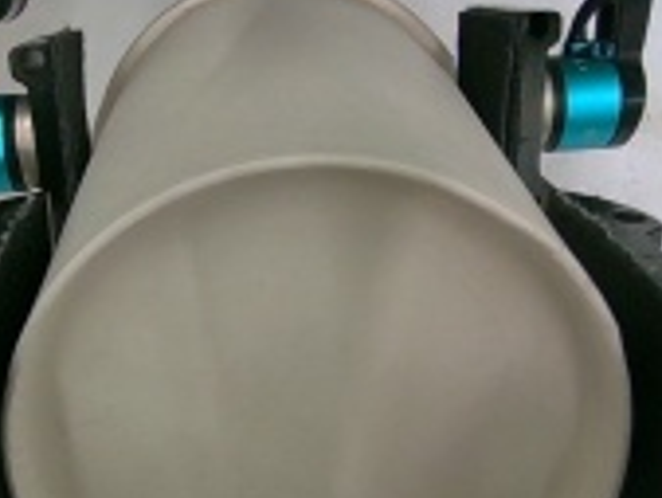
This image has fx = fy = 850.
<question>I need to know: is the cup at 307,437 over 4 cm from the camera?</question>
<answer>Yes</answer>
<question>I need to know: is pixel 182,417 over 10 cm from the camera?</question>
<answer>No</answer>
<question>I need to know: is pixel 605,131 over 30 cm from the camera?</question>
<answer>No</answer>
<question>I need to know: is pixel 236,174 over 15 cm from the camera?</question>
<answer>No</answer>
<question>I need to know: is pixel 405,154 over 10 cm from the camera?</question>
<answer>No</answer>
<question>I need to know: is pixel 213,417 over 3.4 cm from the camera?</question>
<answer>Yes</answer>
